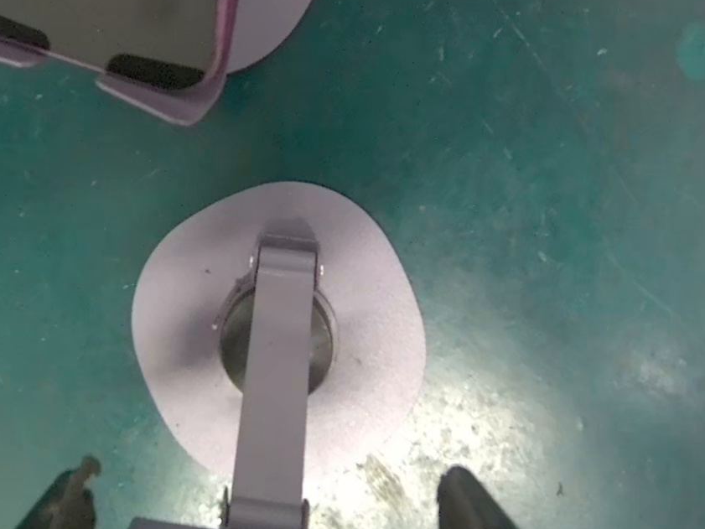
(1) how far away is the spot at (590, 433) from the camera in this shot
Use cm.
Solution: About 18.6 centimetres from the camera.
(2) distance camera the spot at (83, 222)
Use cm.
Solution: Somewhere near 15.7 centimetres.
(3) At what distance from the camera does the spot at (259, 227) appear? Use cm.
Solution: Roughly 16.1 centimetres from the viewpoint.
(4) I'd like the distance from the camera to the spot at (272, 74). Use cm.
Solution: The camera is 15.3 centimetres from the spot at (272, 74).
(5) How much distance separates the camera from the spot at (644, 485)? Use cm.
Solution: 19.2 centimetres from the camera.
